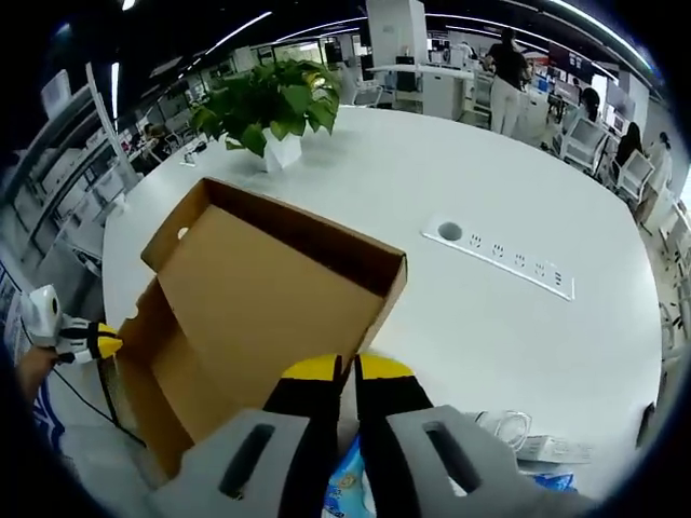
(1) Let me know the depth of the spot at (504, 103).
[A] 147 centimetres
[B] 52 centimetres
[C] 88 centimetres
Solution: A
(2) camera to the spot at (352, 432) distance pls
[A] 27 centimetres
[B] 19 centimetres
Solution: B
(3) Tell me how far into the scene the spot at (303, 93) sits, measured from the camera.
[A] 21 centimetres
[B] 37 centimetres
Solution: B
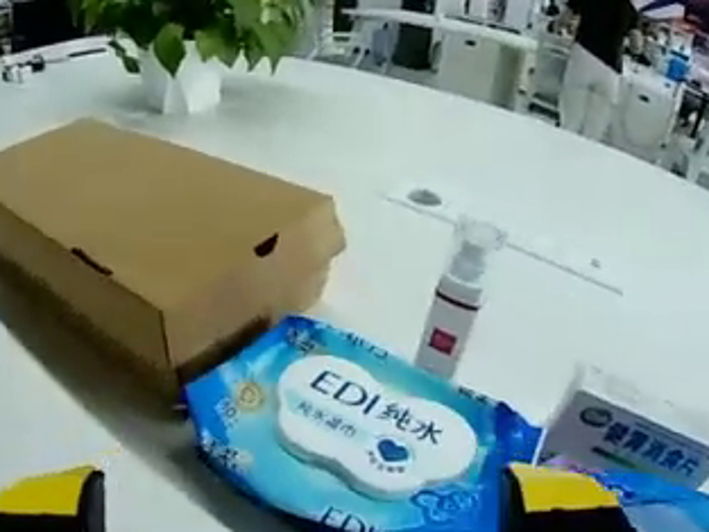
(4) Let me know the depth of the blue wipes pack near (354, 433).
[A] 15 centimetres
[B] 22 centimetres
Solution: B
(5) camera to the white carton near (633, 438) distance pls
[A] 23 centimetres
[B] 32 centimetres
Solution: A
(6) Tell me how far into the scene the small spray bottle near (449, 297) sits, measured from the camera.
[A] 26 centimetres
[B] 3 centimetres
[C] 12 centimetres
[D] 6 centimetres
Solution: A
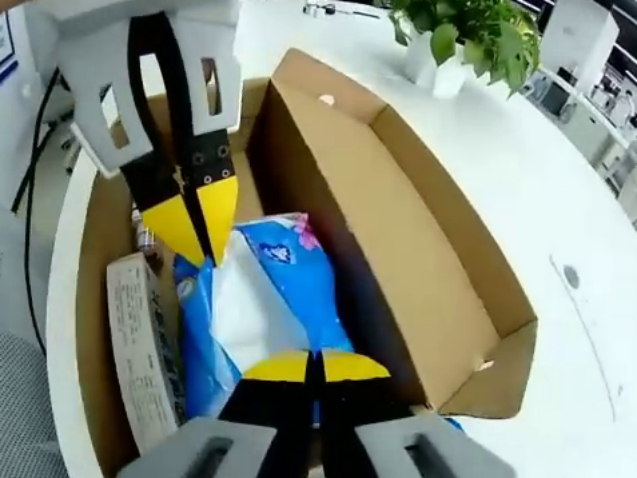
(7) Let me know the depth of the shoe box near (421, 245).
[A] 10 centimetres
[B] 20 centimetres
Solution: B
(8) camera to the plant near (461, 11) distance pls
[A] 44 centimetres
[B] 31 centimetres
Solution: B
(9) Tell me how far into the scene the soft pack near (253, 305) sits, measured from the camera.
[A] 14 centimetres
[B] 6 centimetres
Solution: A
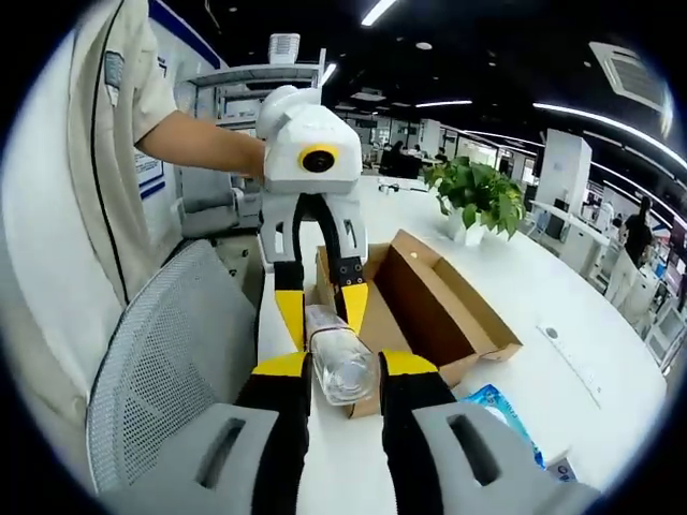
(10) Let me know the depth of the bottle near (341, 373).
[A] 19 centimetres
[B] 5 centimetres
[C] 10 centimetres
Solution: C
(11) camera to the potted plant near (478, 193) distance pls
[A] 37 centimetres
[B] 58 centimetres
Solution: B
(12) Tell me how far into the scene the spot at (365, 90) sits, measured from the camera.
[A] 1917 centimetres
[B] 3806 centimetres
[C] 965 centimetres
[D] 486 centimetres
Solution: D
